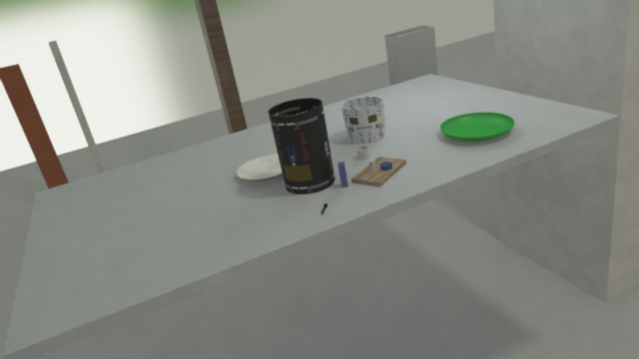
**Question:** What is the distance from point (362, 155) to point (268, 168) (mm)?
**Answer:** 269mm

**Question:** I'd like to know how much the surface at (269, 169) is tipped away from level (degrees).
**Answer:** 1°

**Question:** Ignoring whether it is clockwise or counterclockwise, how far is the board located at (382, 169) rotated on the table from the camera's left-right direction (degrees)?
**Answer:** 54°

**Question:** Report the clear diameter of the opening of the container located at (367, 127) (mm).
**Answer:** 116mm

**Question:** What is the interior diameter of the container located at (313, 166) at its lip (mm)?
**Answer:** 125mm

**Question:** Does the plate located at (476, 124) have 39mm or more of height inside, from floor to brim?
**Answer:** no

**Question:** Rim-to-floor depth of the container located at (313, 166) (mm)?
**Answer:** 198mm

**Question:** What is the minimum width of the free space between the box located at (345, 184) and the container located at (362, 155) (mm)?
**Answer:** 136mm

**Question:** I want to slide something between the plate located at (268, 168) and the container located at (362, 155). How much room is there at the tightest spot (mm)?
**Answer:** 167mm

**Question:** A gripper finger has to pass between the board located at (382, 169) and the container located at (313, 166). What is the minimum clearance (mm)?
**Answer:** 47mm

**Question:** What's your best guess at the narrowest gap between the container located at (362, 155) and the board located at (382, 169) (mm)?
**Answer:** 36mm

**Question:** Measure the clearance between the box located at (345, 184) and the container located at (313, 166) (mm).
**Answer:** 22mm

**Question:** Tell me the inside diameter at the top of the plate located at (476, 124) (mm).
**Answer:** 191mm

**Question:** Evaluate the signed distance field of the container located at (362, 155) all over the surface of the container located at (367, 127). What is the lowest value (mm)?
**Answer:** 83mm

